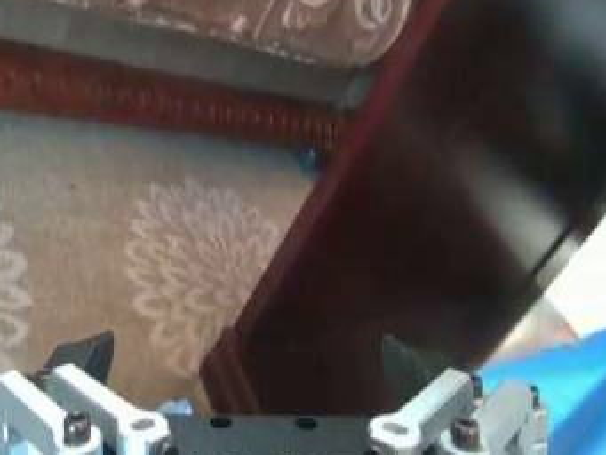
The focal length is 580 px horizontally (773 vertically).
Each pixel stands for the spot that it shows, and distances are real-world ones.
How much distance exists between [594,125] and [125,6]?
2.719 ft

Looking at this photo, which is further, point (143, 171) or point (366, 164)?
point (143, 171)

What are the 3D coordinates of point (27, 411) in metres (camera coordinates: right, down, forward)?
(-0.066, 0.033, 0.133)

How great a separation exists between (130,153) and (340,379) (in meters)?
0.475

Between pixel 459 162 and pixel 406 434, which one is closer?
pixel 406 434

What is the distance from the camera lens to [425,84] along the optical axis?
2.269 feet

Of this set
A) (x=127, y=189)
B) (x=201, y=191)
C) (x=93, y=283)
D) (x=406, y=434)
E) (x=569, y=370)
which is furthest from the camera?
(x=201, y=191)

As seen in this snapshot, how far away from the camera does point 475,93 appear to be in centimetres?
76.9

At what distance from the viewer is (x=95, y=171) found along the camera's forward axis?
95.4cm

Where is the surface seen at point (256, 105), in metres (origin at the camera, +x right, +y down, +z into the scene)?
(-0.092, -0.180, 1.126)

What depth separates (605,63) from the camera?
3.125ft

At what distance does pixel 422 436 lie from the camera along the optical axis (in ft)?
0.453

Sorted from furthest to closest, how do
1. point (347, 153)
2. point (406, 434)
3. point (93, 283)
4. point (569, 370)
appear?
1. point (93, 283)
2. point (347, 153)
3. point (569, 370)
4. point (406, 434)

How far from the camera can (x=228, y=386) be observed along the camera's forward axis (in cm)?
82.2

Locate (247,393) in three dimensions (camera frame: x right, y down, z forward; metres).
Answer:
(-0.077, 0.167, 0.799)

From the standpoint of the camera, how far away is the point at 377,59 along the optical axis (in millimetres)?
1176

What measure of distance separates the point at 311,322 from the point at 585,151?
2.013 feet

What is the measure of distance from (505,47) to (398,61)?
0.163m

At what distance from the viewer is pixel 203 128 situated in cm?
105.3

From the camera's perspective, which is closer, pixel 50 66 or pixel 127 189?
pixel 50 66

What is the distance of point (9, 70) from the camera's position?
0.754 m

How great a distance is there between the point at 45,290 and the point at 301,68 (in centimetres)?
61.3
